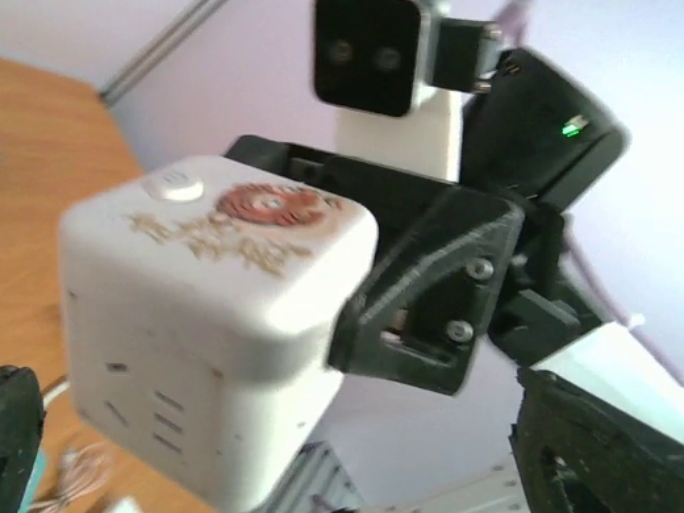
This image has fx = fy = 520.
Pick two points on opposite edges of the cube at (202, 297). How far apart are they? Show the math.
True size ~ 7.6 cm
Edges: (149, 463), (245, 164)
Size in pixels = sqrt((245 - 149)**2 + (463 - 164)**2) = 314 px
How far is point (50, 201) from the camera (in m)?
0.650
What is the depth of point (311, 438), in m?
0.838
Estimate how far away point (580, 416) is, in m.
0.072
